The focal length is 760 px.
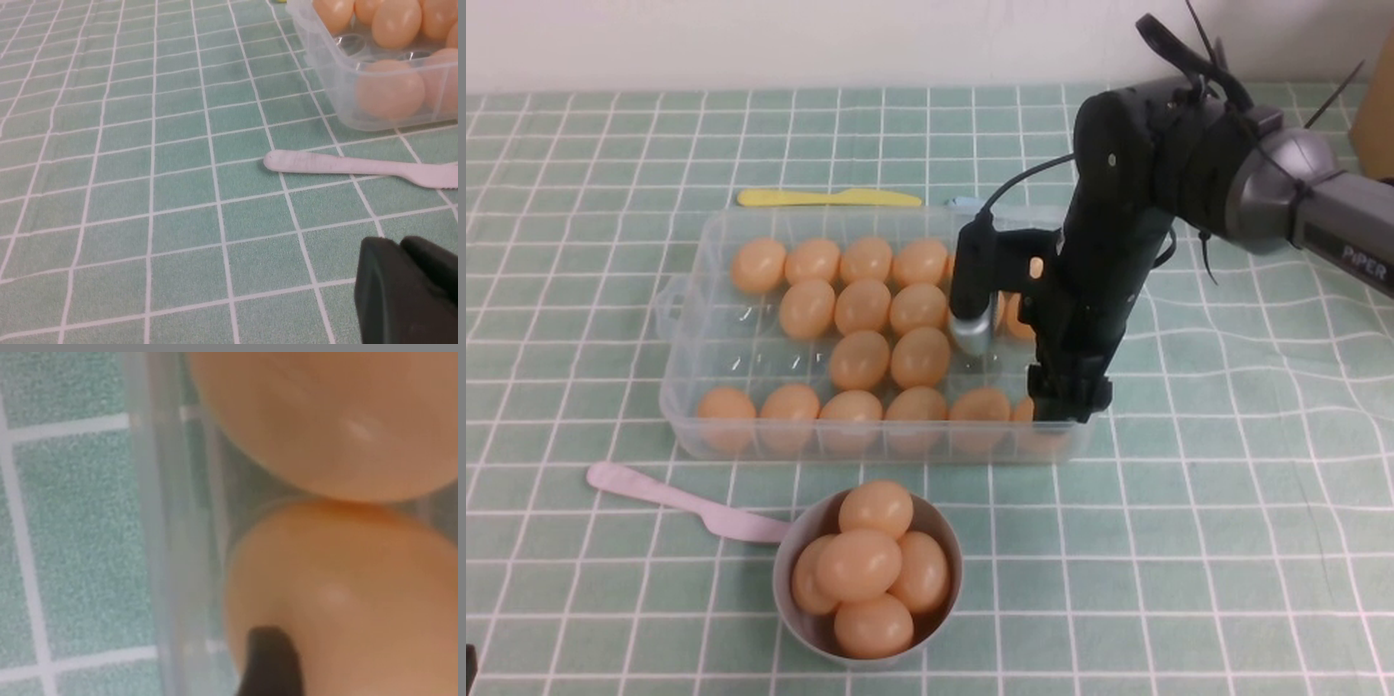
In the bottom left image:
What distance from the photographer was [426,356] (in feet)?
0.36

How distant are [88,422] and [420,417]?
0.06 metres

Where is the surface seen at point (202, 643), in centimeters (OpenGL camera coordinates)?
(-0.6, -2.5, -15.9)

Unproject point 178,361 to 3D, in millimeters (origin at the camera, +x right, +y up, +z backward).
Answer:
(-10, 31, -145)

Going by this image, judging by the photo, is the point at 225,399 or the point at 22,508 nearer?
the point at 225,399

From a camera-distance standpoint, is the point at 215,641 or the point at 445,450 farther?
the point at 215,641

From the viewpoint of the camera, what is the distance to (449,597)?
0.12 m

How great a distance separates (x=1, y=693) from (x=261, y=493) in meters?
0.07

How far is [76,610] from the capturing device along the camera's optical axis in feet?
0.51

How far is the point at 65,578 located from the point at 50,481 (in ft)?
0.07

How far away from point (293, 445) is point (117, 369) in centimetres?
4.4

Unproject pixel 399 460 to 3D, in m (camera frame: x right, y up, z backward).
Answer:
(0.025, 0.009, -0.116)

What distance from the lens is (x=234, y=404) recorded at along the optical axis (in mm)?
120

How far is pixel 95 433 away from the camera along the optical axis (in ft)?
0.48

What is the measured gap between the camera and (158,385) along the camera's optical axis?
145mm

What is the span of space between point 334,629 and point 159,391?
0.06 m

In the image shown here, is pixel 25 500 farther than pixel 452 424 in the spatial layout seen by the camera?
Yes

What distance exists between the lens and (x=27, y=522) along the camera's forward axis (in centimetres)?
15.0

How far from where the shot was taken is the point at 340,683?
12.1 centimetres

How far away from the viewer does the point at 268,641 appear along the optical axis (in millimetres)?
110
